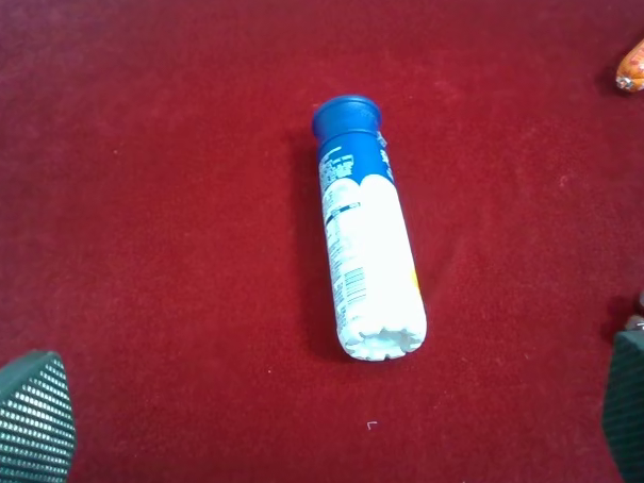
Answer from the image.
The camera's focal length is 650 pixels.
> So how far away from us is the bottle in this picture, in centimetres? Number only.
37.3
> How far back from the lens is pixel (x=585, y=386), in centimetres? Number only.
37.1
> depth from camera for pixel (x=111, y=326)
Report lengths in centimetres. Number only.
39.8
